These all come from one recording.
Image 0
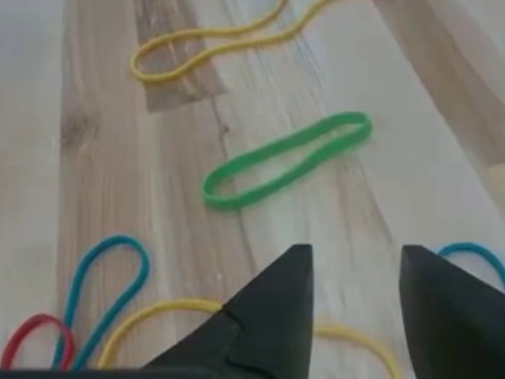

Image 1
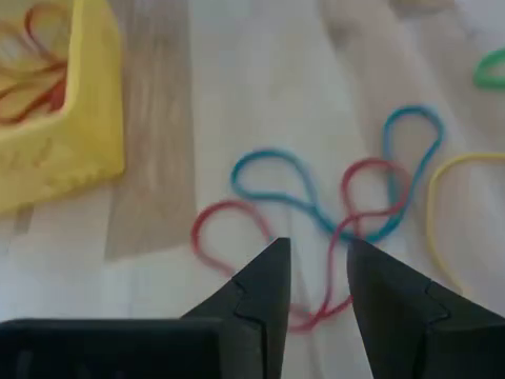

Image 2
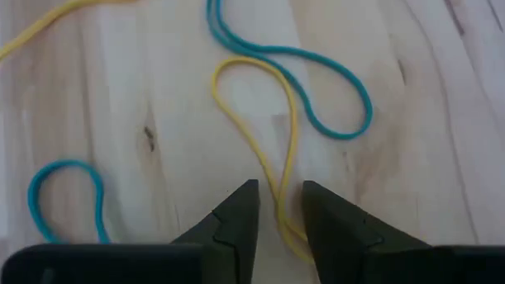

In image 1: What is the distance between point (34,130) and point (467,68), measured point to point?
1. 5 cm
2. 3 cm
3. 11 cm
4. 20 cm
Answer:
4
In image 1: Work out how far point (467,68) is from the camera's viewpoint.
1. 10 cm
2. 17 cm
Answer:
2
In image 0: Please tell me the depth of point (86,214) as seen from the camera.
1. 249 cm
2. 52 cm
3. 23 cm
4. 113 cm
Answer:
3
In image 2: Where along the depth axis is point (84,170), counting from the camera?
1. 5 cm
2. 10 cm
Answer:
2
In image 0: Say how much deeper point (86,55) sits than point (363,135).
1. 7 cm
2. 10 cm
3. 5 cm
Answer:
1
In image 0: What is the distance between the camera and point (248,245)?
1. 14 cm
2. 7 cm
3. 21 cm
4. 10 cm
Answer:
3
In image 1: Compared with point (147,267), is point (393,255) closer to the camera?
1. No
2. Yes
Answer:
2
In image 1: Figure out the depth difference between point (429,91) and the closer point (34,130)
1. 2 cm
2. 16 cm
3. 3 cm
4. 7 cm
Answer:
3
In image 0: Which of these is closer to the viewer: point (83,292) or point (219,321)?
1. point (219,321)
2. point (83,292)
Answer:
1
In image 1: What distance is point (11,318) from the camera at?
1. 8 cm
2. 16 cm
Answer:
2
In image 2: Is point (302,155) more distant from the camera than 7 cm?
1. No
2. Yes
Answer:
2
